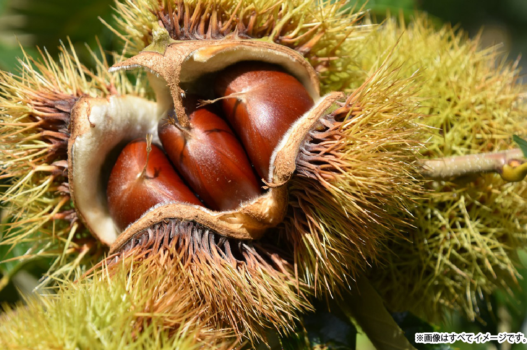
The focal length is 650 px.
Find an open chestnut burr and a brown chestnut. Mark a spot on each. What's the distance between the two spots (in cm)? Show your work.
Open chestnut burr: pixel (247, 173), depth ≈ 16.0 cm
Brown chestnut: pixel (261, 106), depth ≈ 15.7 cm
Gap in the image plane ≈ 1.7 cm
Depth gap = 16.0 - 15.7 = 0.3 cm
Distance = √(gap in the image plane² + depth gap²) = √(1.7² + 0.3²) = 1.7 cm
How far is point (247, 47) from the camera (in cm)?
16.1
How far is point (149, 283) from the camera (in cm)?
14.4
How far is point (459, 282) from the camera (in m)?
0.182
